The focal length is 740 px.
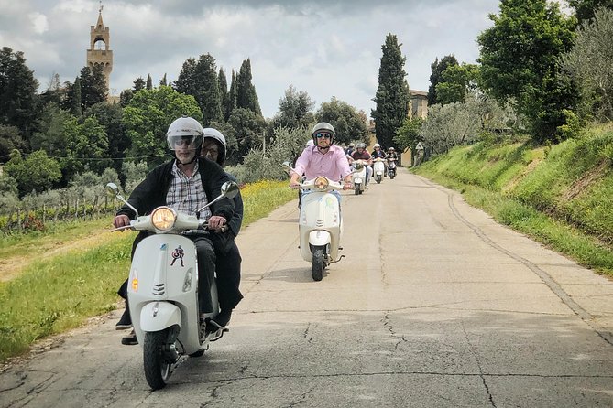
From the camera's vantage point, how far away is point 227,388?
509 centimetres

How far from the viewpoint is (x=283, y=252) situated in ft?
42.3

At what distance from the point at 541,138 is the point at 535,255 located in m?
19.7

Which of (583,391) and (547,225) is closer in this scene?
(583,391)

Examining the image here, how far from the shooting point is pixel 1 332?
7.10 meters

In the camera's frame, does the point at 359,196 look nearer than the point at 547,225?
No

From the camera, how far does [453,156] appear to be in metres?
53.5

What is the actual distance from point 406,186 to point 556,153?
450 inches

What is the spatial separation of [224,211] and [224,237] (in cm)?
24

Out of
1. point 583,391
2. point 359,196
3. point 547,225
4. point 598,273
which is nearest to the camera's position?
point 583,391

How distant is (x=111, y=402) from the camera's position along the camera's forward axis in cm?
486

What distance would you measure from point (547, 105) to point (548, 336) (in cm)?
2564

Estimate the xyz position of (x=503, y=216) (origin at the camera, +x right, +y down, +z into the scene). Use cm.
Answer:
(494, 31, 1855)

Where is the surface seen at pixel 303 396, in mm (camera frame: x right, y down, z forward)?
(-18, 1257, 4820)

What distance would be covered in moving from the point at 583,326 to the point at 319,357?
277cm

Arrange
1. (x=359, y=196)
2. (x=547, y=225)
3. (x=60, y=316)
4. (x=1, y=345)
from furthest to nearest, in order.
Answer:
(x=359, y=196) > (x=547, y=225) > (x=60, y=316) > (x=1, y=345)

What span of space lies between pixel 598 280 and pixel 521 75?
2364cm

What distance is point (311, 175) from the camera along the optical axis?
36.1ft

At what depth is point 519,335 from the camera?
259 inches

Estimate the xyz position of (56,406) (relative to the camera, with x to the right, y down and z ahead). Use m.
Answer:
(-1.62, 1.32, 4.80)

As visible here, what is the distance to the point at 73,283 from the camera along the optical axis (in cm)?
1052

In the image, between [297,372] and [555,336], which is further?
[555,336]

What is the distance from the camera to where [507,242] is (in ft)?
46.4
